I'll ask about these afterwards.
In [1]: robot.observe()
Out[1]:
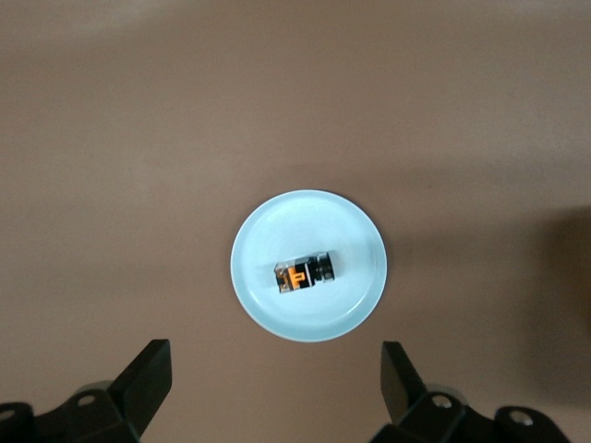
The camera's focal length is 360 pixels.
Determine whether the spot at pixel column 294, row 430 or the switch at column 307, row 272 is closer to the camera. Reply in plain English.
The switch at column 307, row 272, it seems.
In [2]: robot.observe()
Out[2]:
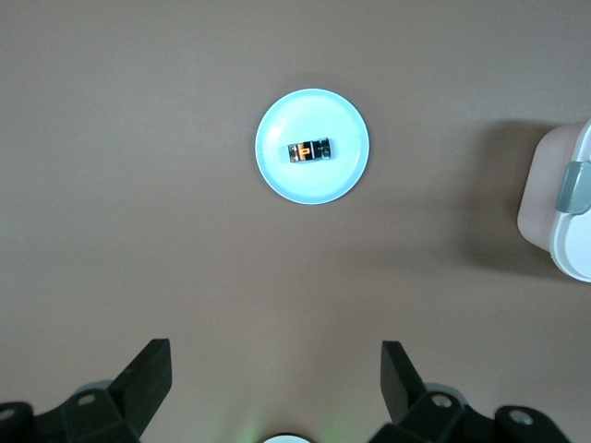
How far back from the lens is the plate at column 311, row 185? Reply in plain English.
The plate at column 311, row 185 sits about 0.607m away.
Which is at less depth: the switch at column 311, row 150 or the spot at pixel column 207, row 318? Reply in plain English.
The switch at column 311, row 150 is nearer.
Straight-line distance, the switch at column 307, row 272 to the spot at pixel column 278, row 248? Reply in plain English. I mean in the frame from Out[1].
My estimate is 0.051m.
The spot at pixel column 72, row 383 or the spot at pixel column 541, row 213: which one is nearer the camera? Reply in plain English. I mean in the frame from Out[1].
It looks like the spot at pixel column 541, row 213 is nearer.
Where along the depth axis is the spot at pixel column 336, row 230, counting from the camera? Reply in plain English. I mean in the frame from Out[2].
About 0.628m.
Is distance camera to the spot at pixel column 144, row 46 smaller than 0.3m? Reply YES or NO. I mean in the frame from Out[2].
NO
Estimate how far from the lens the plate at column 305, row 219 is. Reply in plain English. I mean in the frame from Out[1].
Its depth is about 0.427m.
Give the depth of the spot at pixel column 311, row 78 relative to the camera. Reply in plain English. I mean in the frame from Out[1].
Maybe 0.410m.
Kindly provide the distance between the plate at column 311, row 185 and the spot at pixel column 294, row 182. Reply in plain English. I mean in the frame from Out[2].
I get 0.030m.
